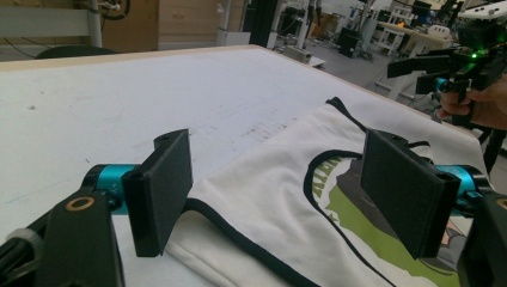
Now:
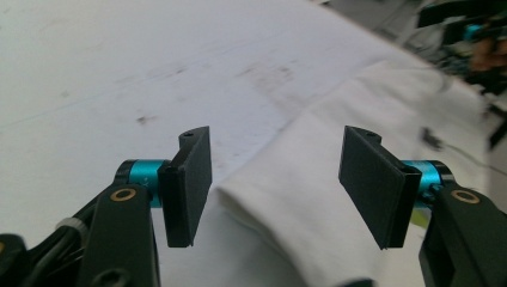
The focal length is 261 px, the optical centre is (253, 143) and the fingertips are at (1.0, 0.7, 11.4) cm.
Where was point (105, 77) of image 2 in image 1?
[123, 143]
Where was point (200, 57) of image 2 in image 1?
[208, 121]
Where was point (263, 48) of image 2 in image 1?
[265, 109]
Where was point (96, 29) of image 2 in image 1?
[116, 102]
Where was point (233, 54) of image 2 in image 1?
[238, 116]
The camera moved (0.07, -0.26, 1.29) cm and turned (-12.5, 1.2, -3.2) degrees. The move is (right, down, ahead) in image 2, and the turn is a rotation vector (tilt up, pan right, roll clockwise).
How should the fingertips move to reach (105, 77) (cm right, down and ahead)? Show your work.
In image 1: (123, 143)
Lens distortion: small
Without the rotation = (123, 143) rotated by (12.5, -1.2, 3.2) degrees = (114, 77)
Parallax in x = 114 - 105 = 9 px, too small to triangulate
Depth ~ 21.4 cm
Right of the camera ~ -12.3 cm
Down from the camera ~ -5.5 cm
Offset = (right, down, depth) - fingertips = (-12.3, -5.5, 21.4) - (1.0, 0.7, 11.4) = (-13.3, -6.2, 10.0) cm
If I closed now, would that point be between the fingertips? no
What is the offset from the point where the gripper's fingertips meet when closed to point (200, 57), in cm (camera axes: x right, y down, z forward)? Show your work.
In image 1: (208, 121)
Lens distortion: small
Without the rotation = (208, 121) rotated by (12.5, -1.2, 3.2) degrees = (203, 59)
Parallax in x = 203 - 200 = 3 px, too small to triangulate
Depth ~ 27.7 cm
Right of the camera = (x - centre x) * depth / focal length = (200 - 253) * 27.7 / 261 = -5.6 cm
Down from the camera = (y - centre y) * depth / focal length = (57 - 143) * 27.7 / 261 = -9.1 cm
Offset = (right, down, depth) - fingertips = (-5.6, -9.1, 27.7) - (1.0, 0.7, 11.4) = (-6.6, -9.8, 16.3) cm
If I closed now, would that point be between the fingertips? no
